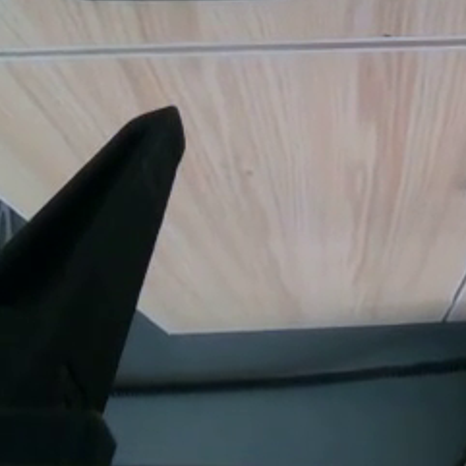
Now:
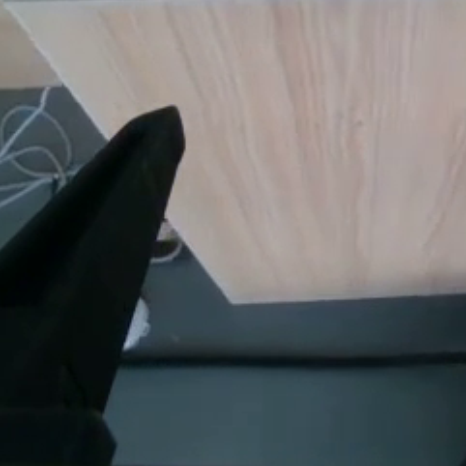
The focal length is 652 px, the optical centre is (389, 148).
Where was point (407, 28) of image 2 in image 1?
[272, 85]
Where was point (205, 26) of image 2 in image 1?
[56, 83]
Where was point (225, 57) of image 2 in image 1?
[86, 111]
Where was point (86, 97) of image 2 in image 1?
out of view
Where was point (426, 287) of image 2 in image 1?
[366, 318]
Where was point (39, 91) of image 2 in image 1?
out of view
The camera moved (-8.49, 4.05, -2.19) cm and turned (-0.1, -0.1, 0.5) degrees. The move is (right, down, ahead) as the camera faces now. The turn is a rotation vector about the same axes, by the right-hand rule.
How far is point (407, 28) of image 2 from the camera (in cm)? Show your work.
In image 1: (272, 85)
Lens distortion: small
Without the rotation = (272, 85) rotated by (0.1, 0.1, -0.5) degrees = (273, 85)
Disparity in x = 273 − 407 = -134 px
Pixels from centre = 273 − 389 = -116 px
Depth = (focal length × move right − pixels from centre × move ahead) / disparity = (652 × (-8.49) − (-116) × (-2.19)) / (-134) = (-5535.48 − 254.04) / (-134) = -5789.52 / (-134) = 43.2 cm
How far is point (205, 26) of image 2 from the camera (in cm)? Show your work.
In image 1: (56, 83)
Lens distortion: small
Without the rotation = (56, 83) rotated by (0.1, 0.1, -0.5) degrees = (57, 85)
Disparity in x = 57 − 205 = -148 px
Pixels from centre = 57 − 389 = -332 px
Depth = (focal length × move right − pixels from centre × move ahead) / disparity = (652 × (-8.49) − (-332) × (-2.19)) / (-148) = (-5535.48 − 727.08) / (-148) = -6262.56 / (-148) = 42.3 cm
